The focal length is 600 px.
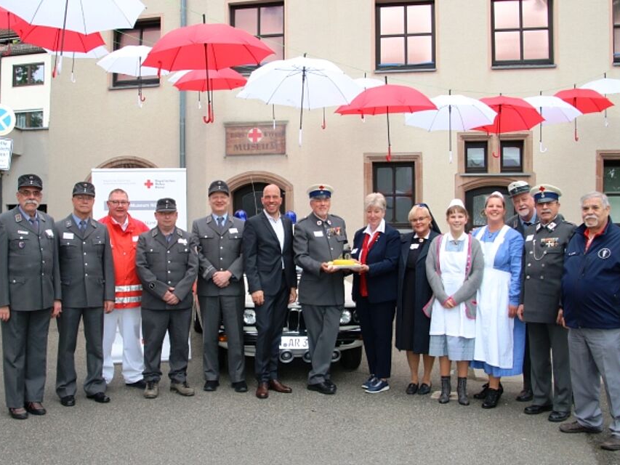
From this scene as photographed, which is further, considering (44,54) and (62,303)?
(44,54)

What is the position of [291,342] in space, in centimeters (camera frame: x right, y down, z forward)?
(-20, 114, 624)

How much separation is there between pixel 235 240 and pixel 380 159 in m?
6.36

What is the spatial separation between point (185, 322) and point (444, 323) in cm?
255

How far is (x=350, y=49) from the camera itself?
12.0 meters

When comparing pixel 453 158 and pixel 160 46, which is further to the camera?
pixel 453 158

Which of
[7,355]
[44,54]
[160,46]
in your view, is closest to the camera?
[7,355]

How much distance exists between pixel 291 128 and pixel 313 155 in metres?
0.70

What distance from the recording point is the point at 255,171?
40.0 feet

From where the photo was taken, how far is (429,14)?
12.1 m

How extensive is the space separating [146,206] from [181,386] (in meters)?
2.71

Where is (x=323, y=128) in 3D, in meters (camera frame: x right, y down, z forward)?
(0.26, -2.05, 11.83)

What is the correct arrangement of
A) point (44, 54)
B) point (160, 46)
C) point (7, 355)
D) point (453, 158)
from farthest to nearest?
1. point (44, 54)
2. point (453, 158)
3. point (160, 46)
4. point (7, 355)

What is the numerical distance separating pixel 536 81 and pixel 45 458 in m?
10.7

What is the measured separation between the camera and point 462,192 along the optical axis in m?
11.7

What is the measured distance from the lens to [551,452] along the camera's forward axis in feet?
14.4

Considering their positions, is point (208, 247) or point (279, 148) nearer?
point (208, 247)

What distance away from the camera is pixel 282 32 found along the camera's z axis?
493 inches

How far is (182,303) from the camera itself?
5.97 metres

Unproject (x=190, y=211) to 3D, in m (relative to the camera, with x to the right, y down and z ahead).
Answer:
(-2.51, -0.45, 12.58)

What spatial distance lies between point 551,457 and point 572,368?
89 cm

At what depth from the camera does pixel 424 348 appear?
227 inches

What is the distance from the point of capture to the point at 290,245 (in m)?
6.17
